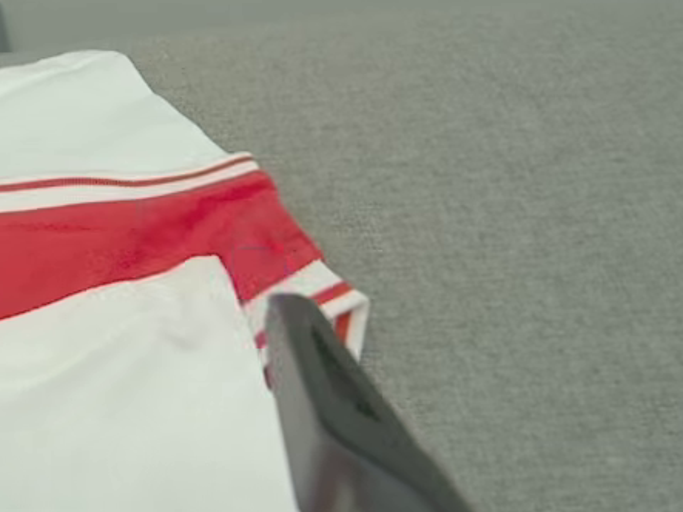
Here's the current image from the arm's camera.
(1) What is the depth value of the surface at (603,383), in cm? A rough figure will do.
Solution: It's 24 centimeters away.
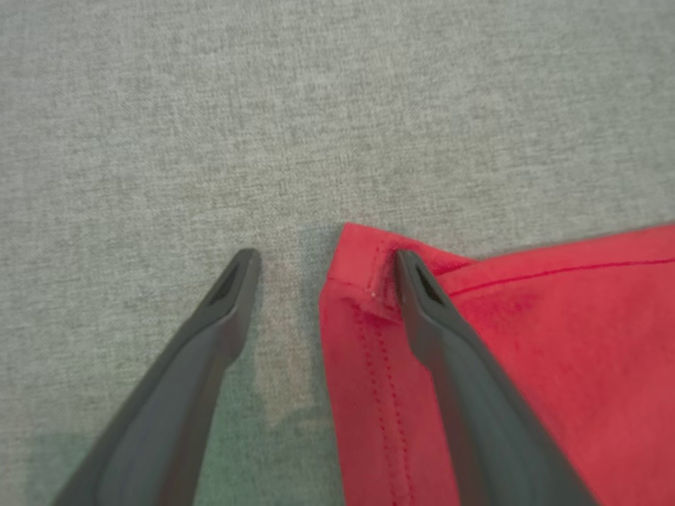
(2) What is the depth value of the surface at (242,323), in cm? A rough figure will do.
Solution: It's 8 centimeters away.
